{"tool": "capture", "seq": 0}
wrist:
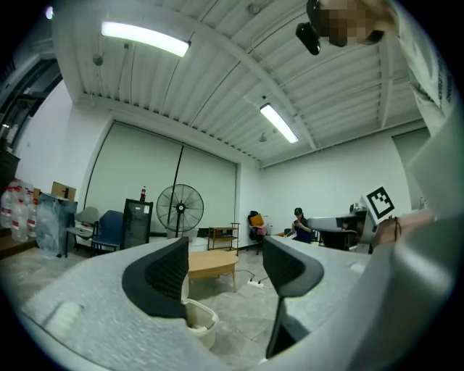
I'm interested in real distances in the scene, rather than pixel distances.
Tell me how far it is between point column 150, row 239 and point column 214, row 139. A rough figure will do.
Roughly 269 cm in a straight line.
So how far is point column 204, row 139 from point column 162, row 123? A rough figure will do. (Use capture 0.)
Roughly 106 cm in a straight line.
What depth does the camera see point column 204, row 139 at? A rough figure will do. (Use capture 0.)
Maybe 259 cm.
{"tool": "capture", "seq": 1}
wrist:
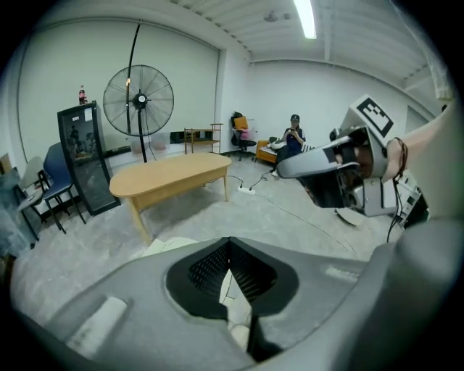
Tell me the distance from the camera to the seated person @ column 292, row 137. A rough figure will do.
Estimated at 181 cm.
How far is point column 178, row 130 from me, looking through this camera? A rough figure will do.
The depth is 179 cm.
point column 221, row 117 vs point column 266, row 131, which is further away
Point column 266, row 131.
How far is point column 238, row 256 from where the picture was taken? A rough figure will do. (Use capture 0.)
I'd estimate 232 cm.
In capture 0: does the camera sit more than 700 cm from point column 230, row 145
no
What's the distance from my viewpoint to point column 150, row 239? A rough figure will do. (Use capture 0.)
Point column 150, row 239 sits about 169 cm away.
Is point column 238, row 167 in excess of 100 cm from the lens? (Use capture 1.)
yes
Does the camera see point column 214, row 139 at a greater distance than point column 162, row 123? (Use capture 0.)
yes
